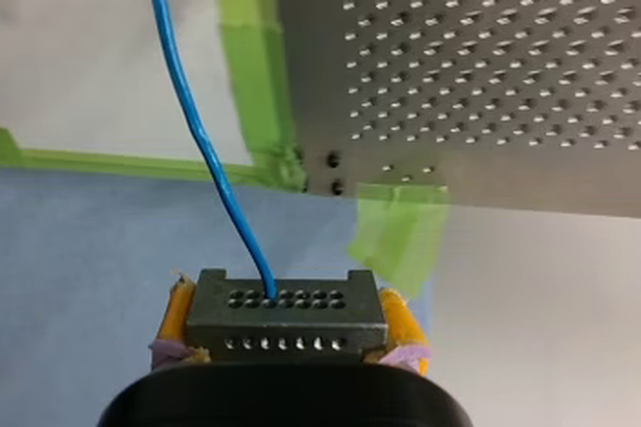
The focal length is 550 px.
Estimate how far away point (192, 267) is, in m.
0.642
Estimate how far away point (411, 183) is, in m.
0.430
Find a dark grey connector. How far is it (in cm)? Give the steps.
Pixel: (278, 309)
Edge pixels: (187, 314), (384, 314)
Size in the image = 384 - 187 = 197 px
Actual size ~ 4.1 cm
Depth = focal length * actual size / size in the image = 550 * 4.1 / 197 = 11.4 cm
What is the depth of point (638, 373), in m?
0.735
